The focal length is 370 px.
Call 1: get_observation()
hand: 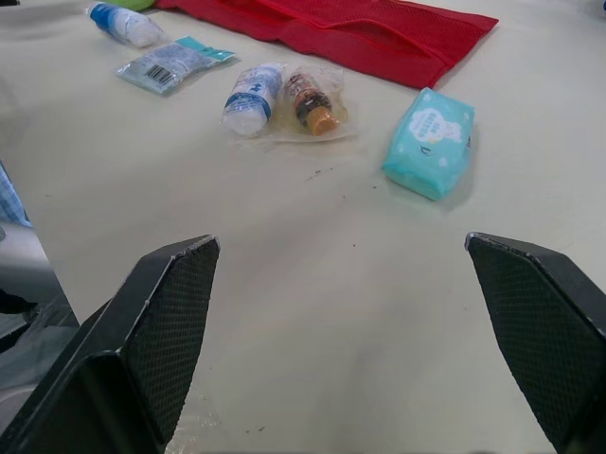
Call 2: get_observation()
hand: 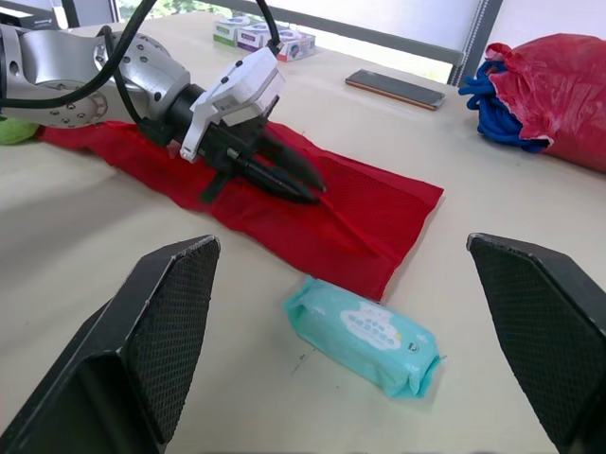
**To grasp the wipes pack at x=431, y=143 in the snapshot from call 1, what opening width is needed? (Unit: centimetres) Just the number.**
4.9

